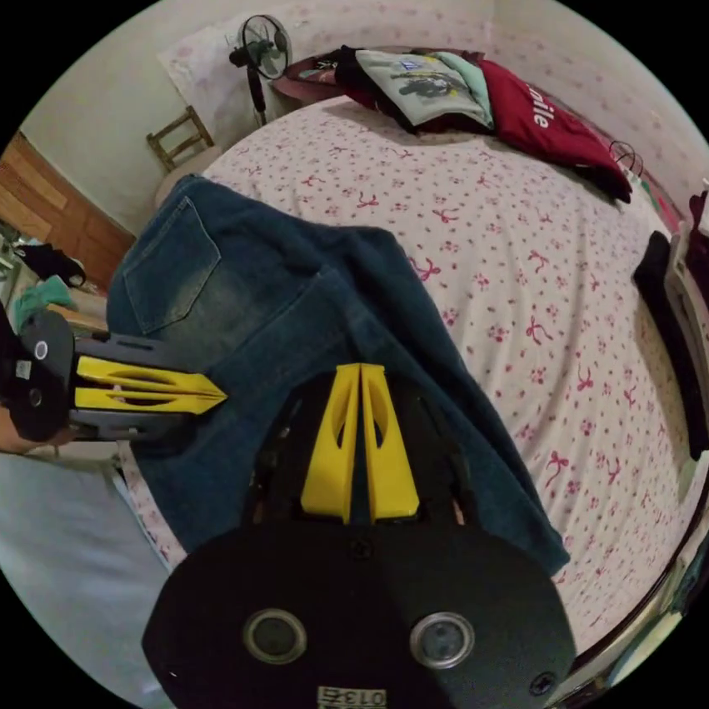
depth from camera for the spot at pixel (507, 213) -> around 226 mm
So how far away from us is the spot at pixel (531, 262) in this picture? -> around 205 mm
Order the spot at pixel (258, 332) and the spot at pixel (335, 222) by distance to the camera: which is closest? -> the spot at pixel (258, 332)
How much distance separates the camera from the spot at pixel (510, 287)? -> around 200 mm
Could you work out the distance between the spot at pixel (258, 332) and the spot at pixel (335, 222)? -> around 150 mm
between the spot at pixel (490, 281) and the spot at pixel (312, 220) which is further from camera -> the spot at pixel (312, 220)
